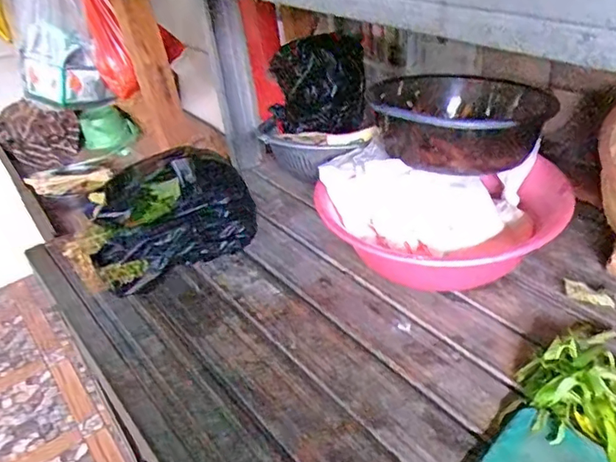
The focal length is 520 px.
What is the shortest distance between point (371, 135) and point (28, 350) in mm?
1696

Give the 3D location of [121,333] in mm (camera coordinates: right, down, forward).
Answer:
(-247, 137, 727)

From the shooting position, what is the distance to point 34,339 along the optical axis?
2050 mm

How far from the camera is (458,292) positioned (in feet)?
2.337

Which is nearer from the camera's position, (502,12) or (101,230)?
(502,12)

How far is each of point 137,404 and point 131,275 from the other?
0.193 m

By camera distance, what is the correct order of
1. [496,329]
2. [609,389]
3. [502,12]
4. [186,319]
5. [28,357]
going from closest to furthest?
[502,12], [609,389], [496,329], [186,319], [28,357]

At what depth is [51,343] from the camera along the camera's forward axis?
2.035m

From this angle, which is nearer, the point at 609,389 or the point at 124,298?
the point at 609,389

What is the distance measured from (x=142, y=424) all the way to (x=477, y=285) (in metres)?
0.461

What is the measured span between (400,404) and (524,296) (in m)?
0.251

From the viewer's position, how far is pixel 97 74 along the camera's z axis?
1.109 metres

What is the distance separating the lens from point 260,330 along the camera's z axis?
70.7cm

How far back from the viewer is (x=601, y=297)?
2.182 feet

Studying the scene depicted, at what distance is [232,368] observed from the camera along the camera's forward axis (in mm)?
656

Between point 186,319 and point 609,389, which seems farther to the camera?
point 186,319

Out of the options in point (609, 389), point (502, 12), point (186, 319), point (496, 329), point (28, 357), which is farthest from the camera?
point (28, 357)

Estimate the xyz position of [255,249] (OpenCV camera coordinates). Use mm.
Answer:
(-83, 30, 855)

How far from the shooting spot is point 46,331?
6.791 feet

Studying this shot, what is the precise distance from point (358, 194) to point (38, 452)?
141.9 cm

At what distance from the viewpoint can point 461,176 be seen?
78.2 centimetres

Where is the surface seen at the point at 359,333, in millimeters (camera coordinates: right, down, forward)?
(68, 135, 685)

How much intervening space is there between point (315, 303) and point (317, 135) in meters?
0.322
